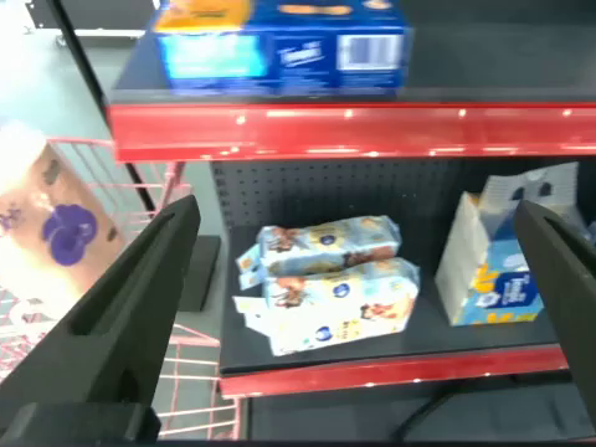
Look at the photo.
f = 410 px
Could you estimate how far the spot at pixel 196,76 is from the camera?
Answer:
About 28.3cm from the camera.
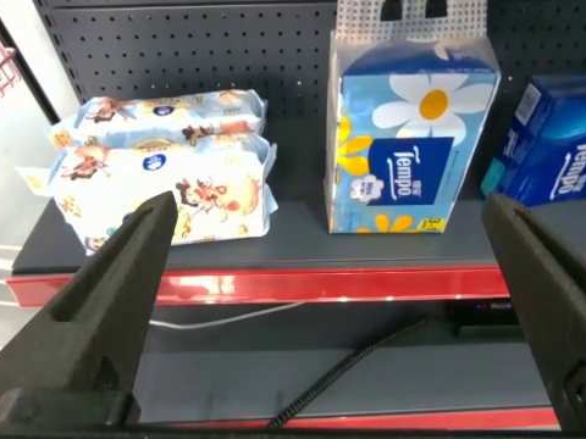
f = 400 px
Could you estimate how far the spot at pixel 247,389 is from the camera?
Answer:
About 74.1cm from the camera.
